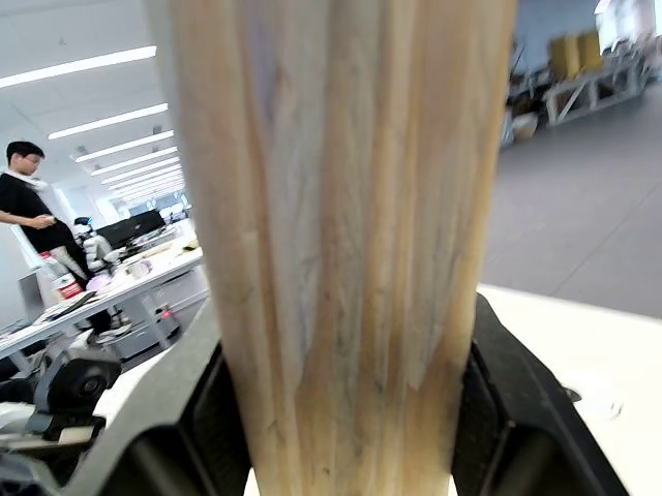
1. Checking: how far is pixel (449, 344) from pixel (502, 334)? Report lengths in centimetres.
My estimate is 1.3 centimetres.
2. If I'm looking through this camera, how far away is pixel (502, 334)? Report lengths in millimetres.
63 millimetres or so.
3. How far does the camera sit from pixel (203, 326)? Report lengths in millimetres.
About 62 millimetres.
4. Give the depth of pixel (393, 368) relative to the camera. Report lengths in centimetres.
Pixel (393, 368) sits about 6.0 centimetres away.
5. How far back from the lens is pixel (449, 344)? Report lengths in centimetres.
It's about 5.8 centimetres away.
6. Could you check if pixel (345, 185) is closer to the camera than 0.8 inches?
no
